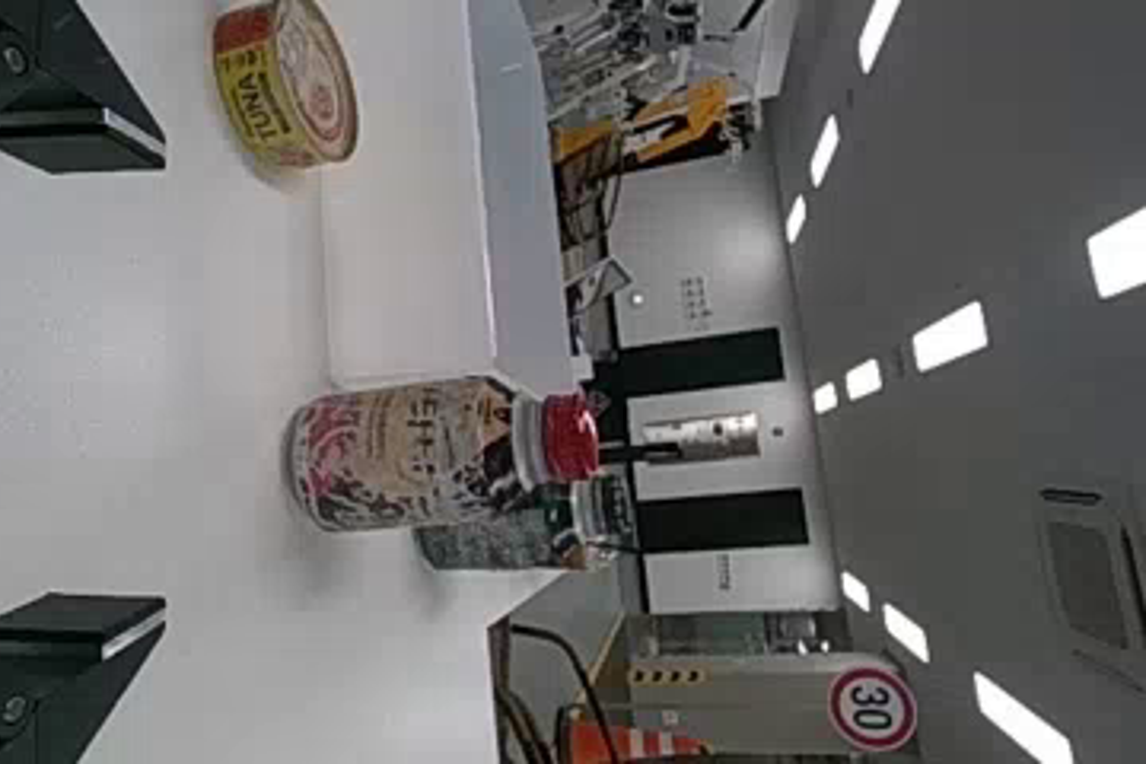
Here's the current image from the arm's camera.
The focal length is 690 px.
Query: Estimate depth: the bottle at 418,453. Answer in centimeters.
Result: around 30.9 cm
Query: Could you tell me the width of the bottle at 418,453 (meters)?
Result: around 0.066 m
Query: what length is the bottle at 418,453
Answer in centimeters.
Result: around 14.1 cm
